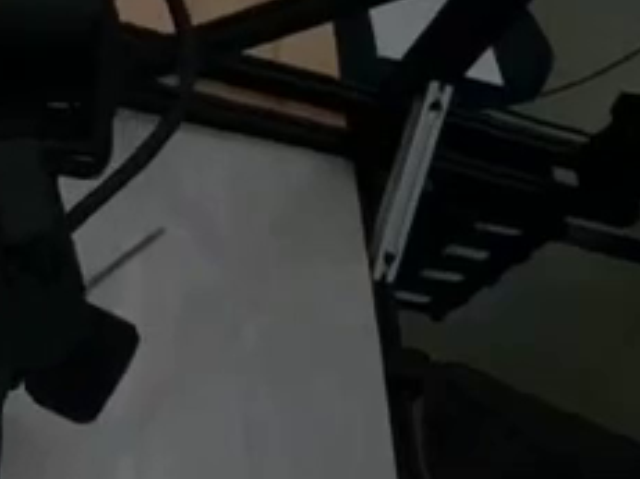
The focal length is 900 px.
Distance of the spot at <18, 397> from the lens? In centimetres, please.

approx. 51.1 centimetres

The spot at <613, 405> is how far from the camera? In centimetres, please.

approx. 190.7 centimetres

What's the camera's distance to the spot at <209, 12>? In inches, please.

approx. 30.1 inches

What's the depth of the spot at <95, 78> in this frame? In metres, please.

approx. 0.350 metres

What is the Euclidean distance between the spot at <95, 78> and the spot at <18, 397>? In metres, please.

approx. 0.243 metres

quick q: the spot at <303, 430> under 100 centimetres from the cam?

yes

